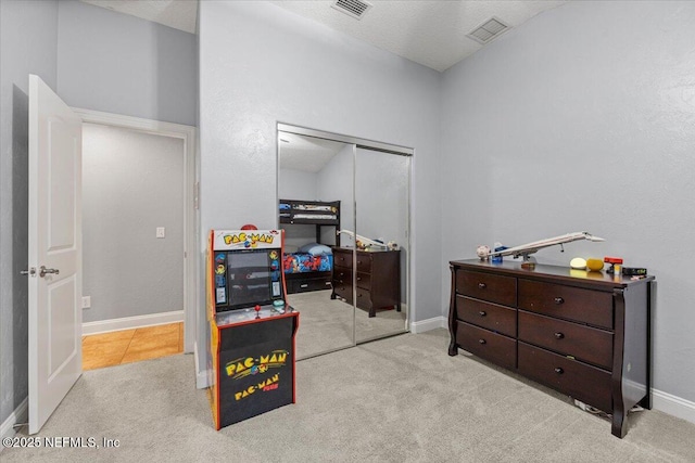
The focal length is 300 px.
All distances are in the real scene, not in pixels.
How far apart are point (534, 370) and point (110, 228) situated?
4473 mm

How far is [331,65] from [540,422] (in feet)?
10.5

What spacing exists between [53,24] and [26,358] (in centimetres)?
242

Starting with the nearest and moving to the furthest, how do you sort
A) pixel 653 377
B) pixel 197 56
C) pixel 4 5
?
pixel 4 5, pixel 653 377, pixel 197 56

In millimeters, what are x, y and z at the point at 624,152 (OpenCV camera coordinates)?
(1985, -567, 2160)

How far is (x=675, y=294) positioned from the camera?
76.8 inches

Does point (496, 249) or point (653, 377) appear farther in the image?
point (496, 249)

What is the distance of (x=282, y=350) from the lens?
1994 millimetres

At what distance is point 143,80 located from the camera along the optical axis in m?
2.63

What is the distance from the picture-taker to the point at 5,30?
1.72m

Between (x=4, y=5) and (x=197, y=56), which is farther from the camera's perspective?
(x=197, y=56)

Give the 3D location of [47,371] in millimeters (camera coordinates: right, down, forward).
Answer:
(-1857, 866, 1867)

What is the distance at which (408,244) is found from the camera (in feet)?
11.2

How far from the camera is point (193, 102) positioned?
2.86 m

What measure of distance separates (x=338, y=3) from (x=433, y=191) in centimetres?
208

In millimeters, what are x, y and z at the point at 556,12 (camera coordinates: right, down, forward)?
(1752, -1839, 2531)

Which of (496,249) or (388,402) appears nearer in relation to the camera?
(388,402)

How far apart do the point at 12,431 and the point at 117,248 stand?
86.8 inches

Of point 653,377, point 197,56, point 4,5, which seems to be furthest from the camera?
point 197,56

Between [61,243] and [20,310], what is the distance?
46 centimetres

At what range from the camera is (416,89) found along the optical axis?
341cm

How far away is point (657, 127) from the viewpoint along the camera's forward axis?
2014 millimetres

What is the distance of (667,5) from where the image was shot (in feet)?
6.45
